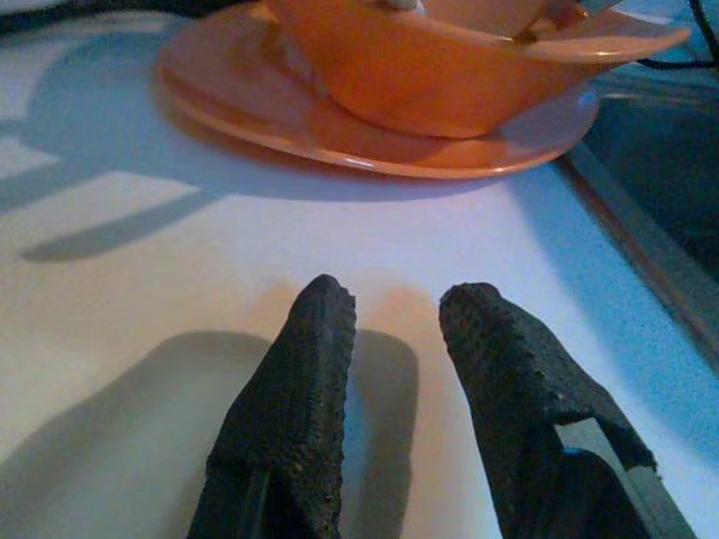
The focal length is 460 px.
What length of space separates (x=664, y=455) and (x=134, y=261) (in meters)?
0.150

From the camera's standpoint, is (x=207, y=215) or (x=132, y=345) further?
(x=207, y=215)

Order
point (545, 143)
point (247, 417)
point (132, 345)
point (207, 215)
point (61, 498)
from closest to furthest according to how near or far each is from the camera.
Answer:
point (247, 417), point (61, 498), point (132, 345), point (207, 215), point (545, 143)

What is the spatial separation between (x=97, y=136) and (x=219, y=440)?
6.30 inches

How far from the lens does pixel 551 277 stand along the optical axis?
15.3 centimetres

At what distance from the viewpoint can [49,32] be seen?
0.784 ft

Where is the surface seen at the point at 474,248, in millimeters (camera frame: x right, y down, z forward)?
(38, -9, 159)

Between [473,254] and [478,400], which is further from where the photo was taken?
[473,254]

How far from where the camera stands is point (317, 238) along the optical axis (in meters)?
0.149

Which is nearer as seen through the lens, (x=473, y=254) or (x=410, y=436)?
(x=410, y=436)

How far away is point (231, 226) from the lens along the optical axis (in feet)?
0.486

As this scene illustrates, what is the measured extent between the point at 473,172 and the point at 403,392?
9.6 centimetres

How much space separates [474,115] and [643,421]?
4.57 inches

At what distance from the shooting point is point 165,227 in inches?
5.69

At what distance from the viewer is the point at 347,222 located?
15.7 centimetres

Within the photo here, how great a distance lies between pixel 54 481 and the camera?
0.089 m

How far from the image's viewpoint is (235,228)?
0.148m

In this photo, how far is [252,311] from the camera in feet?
0.409

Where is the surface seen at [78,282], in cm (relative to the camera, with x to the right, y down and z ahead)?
(-7.9, 0.2, 12.4)

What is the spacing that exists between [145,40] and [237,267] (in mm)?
188

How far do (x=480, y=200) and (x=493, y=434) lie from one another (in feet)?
0.414

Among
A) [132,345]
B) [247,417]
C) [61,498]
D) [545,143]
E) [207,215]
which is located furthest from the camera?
[545,143]

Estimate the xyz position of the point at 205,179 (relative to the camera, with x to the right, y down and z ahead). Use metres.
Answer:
(-0.058, -0.034, 0.164)
